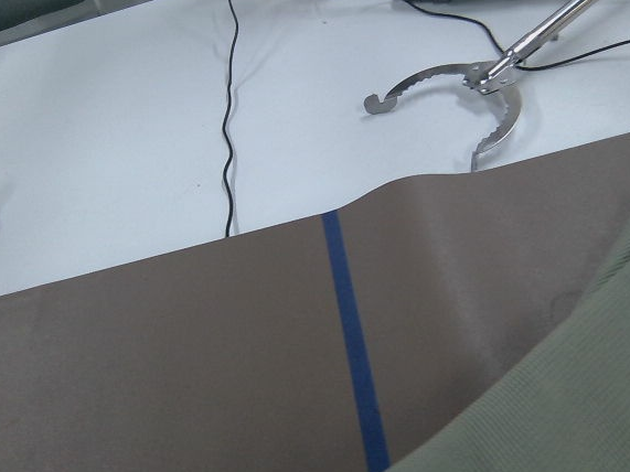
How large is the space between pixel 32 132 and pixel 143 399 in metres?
0.547

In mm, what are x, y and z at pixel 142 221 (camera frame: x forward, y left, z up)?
(519, 172, 15)

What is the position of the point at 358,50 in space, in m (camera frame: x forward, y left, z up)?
(0.642, -0.054, 0.232)

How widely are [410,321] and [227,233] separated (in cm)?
25.8

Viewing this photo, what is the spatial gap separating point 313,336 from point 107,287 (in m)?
0.144

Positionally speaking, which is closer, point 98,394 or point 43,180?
point 98,394

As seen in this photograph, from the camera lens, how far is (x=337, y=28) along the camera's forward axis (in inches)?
27.12

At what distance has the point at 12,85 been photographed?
79.3 centimetres

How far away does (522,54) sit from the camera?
516 millimetres

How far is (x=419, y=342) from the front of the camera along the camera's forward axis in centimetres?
25.3

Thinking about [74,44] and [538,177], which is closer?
[538,177]

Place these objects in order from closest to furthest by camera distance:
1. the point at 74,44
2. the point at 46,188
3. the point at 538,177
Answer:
the point at 538,177 → the point at 46,188 → the point at 74,44

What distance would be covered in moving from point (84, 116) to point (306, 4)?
1.141 ft

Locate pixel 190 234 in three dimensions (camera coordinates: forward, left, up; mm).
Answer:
(492, 119, 2)

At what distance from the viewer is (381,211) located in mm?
312

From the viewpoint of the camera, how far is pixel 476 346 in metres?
0.245

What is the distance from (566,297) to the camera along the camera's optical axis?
0.250 meters

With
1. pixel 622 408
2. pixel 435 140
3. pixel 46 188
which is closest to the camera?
pixel 622 408

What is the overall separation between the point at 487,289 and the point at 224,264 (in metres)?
0.154

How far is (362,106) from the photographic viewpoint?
1.846 ft

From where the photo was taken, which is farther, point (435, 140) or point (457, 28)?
point (457, 28)

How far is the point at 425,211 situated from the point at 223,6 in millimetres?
651

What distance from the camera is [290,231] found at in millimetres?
321
